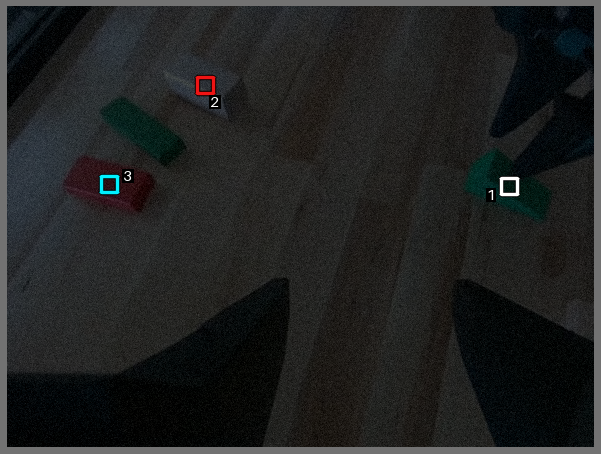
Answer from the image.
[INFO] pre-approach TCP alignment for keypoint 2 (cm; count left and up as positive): (12, 6)
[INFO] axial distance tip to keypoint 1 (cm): 20
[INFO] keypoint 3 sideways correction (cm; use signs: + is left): 19
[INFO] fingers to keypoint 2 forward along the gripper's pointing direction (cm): 25
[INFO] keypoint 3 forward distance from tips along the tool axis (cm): 20
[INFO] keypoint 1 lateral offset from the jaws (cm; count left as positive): -12
